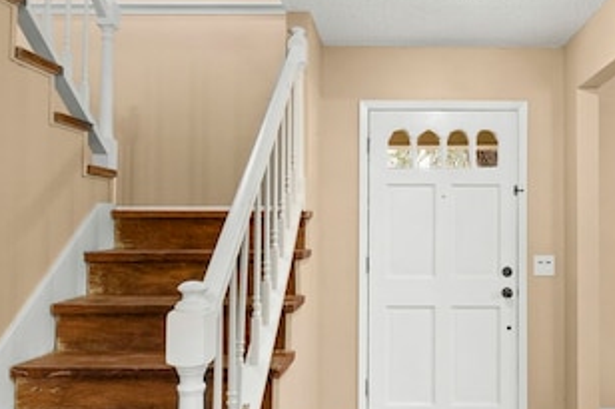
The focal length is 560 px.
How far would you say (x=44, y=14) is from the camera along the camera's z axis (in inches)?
99.5

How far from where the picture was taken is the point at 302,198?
296 centimetres

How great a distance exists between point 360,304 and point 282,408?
132cm

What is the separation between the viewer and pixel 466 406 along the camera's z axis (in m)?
3.42

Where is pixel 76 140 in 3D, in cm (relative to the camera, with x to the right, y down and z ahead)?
(-100, -28, 270)

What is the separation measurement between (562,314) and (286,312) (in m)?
1.94

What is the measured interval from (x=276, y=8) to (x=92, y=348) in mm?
2320

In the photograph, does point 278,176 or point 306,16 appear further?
point 306,16

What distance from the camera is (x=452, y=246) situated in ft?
11.4

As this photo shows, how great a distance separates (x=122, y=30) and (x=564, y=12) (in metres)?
2.73

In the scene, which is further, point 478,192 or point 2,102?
point 478,192

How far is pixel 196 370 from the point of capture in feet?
4.51

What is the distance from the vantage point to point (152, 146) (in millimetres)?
3800

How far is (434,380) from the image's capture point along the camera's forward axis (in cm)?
347

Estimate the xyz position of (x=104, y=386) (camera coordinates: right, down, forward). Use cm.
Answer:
(-71, 66, 214)

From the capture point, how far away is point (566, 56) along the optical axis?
336cm

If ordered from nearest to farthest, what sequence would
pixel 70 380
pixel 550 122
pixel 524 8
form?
pixel 70 380 → pixel 524 8 → pixel 550 122

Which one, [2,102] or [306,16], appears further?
[306,16]

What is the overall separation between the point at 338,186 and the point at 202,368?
2.34 meters

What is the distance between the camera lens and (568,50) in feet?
10.9

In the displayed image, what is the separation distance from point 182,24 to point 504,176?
2.29 metres

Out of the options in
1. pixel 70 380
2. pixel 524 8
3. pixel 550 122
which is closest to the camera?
pixel 70 380

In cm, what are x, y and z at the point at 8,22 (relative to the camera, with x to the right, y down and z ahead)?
(-107, -67, 228)
